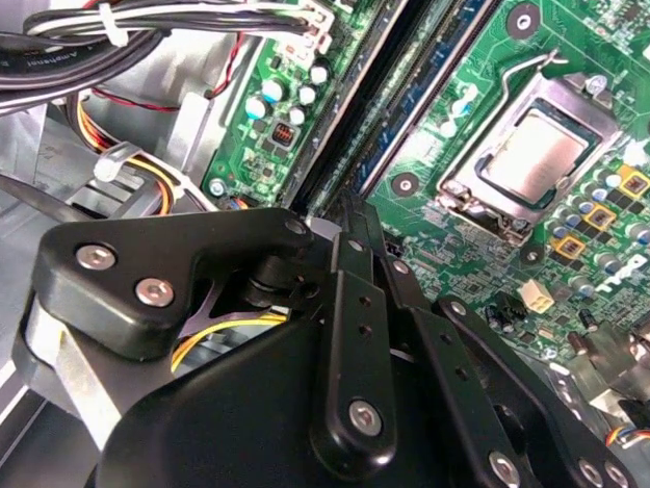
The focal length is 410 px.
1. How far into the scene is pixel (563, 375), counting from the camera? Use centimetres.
About 24.4 centimetres.
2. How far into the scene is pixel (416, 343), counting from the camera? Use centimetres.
About 9.6 centimetres.
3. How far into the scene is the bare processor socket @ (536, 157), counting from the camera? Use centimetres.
About 17.1 centimetres.
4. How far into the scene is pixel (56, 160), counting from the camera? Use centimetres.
About 15.7 centimetres.
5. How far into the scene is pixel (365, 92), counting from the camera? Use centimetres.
About 16.1 centimetres.
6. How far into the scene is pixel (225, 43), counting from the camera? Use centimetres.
About 17.0 centimetres.
